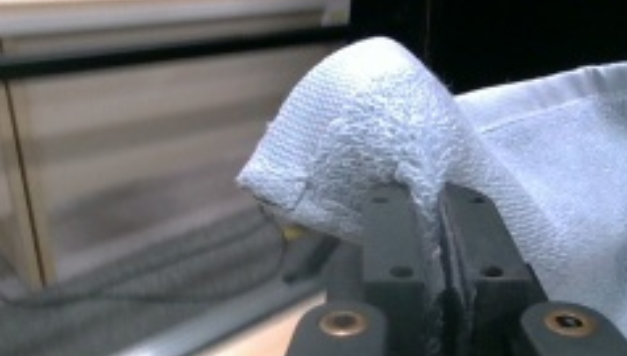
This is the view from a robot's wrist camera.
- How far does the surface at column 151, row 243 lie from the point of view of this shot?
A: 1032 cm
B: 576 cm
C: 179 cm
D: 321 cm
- C
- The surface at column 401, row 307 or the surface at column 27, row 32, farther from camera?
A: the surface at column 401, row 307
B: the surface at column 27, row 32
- B
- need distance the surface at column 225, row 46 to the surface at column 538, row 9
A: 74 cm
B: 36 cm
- A
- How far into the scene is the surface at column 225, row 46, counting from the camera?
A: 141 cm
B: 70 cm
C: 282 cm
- A
